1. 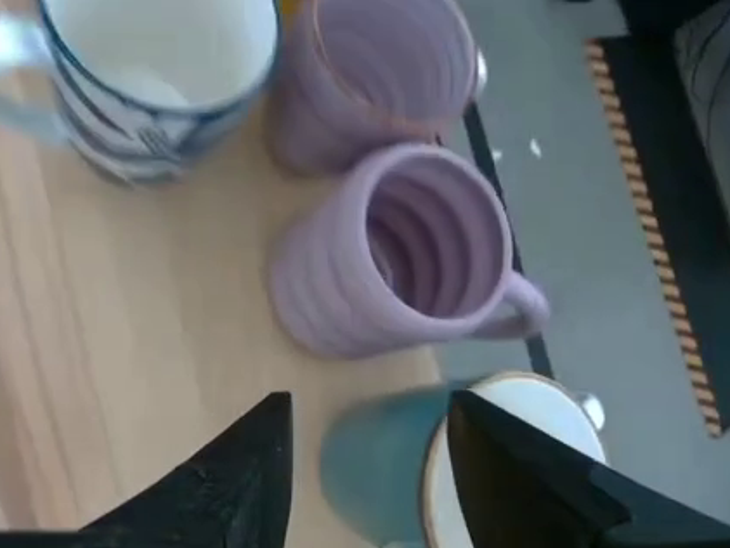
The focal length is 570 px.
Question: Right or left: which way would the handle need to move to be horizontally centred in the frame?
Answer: left

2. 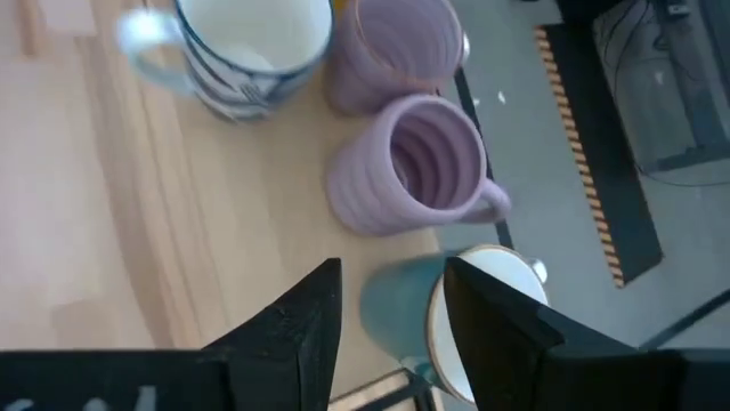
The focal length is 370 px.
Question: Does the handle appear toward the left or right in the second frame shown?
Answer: right

